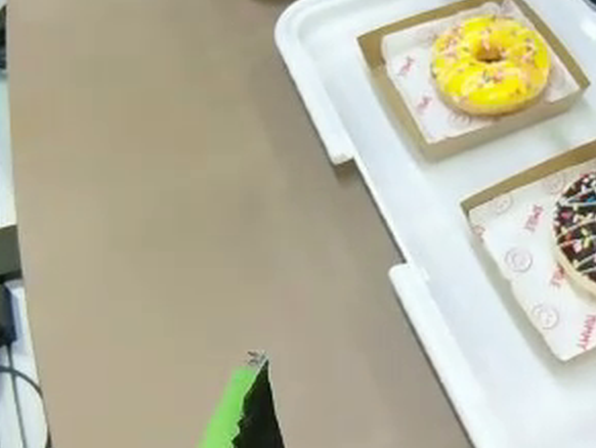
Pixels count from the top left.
Do you have the table in sight?
yep
The spot at pixel x=281, y=363 further away than the spot at pixel x=37, y=221?
nope
Please report the distance between the lens and the spot at pixel x=463, y=393. Answer in centimetres. Roughly is fine.
42 centimetres
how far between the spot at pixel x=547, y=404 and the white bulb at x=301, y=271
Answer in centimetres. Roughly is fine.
can't see any white bulb
